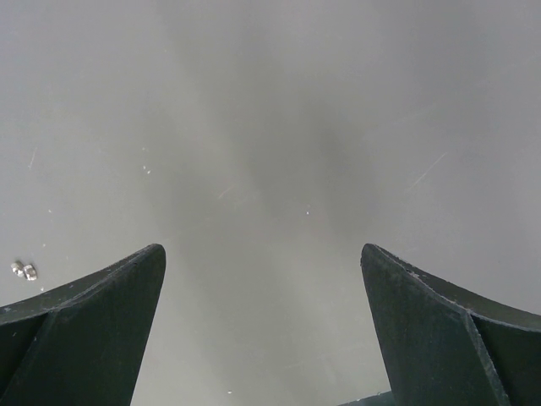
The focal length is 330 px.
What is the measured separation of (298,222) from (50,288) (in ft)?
0.82

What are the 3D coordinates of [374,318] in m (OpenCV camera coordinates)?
(0.042, 0.046, 0.133)

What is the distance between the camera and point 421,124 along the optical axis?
21.6 cm

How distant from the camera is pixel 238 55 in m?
0.24

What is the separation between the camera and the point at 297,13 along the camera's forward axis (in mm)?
222

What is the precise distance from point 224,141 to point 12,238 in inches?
9.36

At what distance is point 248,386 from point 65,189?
23.5 centimetres

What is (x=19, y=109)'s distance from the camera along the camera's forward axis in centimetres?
28.8

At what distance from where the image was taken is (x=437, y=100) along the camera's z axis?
211mm

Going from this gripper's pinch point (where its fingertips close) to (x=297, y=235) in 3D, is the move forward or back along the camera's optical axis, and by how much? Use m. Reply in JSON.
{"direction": "forward", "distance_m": 0.099}

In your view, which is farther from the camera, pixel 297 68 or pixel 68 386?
pixel 297 68

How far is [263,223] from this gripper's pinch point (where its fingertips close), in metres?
0.10

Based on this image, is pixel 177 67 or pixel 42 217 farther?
pixel 42 217

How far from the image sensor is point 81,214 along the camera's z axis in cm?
29.1

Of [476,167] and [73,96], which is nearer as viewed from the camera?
[476,167]

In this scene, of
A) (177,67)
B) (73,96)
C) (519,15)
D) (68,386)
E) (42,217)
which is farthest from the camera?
(42,217)

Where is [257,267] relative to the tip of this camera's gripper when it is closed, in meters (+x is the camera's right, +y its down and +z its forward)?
(-0.007, 0.028, 0.111)

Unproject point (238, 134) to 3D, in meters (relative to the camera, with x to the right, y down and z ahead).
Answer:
(-0.023, -0.053, 0.246)

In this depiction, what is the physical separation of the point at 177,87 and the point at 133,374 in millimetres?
202

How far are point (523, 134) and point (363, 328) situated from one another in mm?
169

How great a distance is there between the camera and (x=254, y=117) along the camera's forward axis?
0.24m

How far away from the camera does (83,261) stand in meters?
0.30

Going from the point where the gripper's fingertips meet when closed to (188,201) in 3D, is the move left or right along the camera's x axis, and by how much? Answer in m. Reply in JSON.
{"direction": "left", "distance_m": 0.061}

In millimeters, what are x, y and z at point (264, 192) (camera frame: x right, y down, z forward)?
(-5, -10, 249)

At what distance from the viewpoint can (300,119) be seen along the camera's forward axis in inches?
9.19

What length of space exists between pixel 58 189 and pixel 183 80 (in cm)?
15.3

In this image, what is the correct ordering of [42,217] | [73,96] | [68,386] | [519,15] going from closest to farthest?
[68,386] < [519,15] < [73,96] < [42,217]
